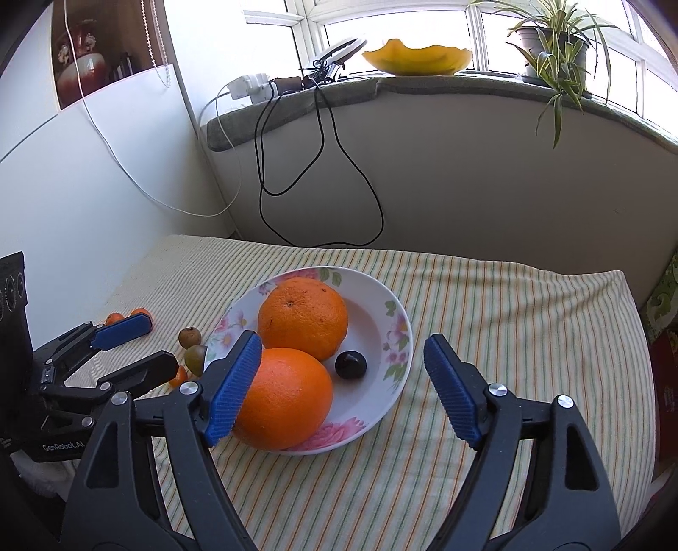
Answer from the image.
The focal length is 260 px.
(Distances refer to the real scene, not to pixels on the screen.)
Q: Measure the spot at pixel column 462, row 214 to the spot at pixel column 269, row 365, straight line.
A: About 41.8 centimeters.
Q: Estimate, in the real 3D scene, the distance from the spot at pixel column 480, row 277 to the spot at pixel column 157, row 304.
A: About 43.9 centimeters.
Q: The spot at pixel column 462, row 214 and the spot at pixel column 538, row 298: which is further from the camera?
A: The spot at pixel column 462, row 214.
